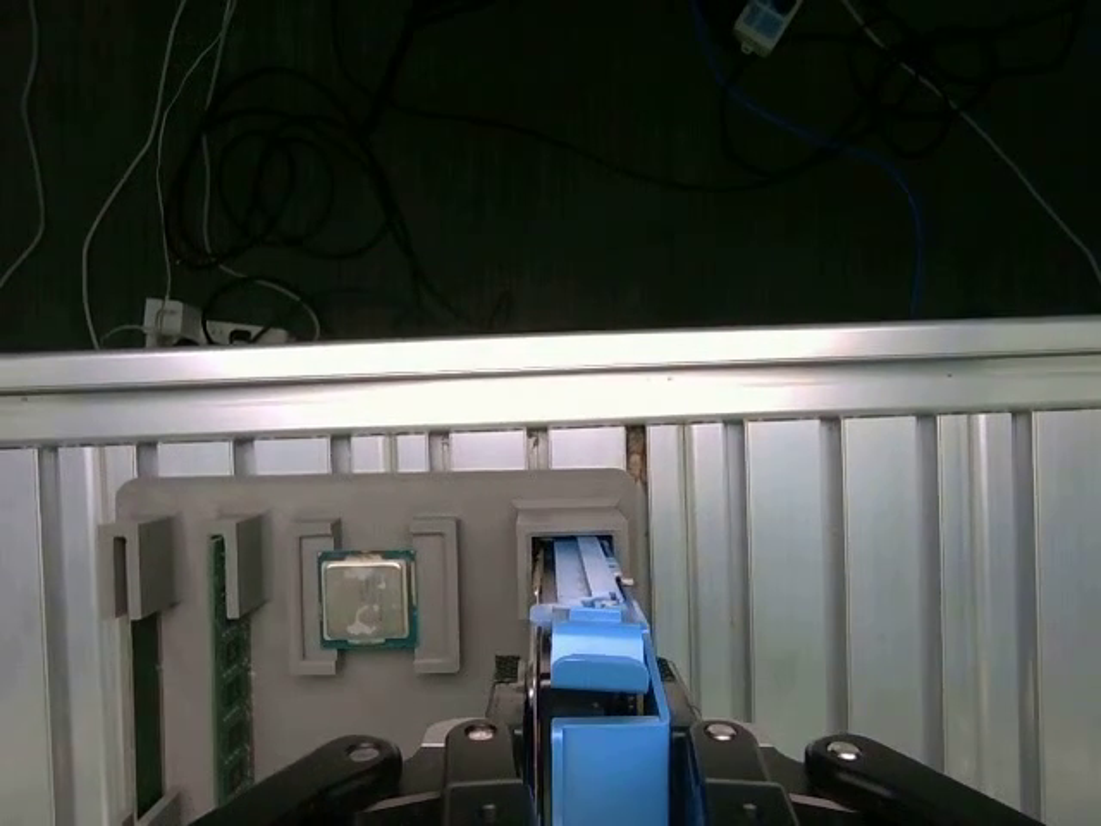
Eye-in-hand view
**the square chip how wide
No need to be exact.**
~4 centimetres

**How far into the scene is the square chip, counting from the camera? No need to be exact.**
~26 centimetres

